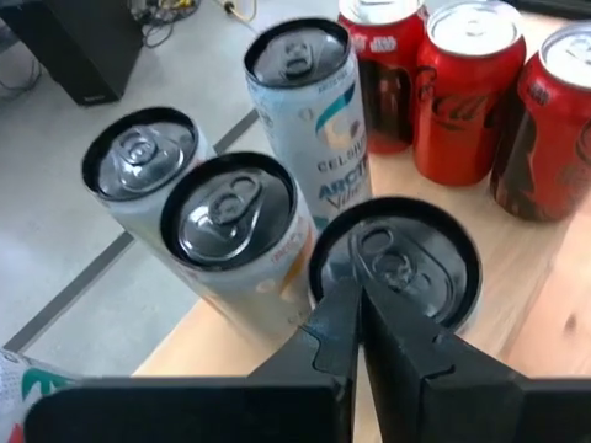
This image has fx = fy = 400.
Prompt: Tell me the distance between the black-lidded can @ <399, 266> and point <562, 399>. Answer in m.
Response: Around 0.086 metres.

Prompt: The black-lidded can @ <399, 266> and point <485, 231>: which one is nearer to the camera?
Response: The black-lidded can @ <399, 266> is the nearer one.

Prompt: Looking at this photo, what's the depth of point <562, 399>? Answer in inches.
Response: Around 1.3 inches.

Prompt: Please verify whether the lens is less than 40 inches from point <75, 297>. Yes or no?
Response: No.

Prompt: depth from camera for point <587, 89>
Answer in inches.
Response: Estimated at 7.3 inches.

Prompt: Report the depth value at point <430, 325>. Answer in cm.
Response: Point <430, 325> sits about 7.3 centimetres away.

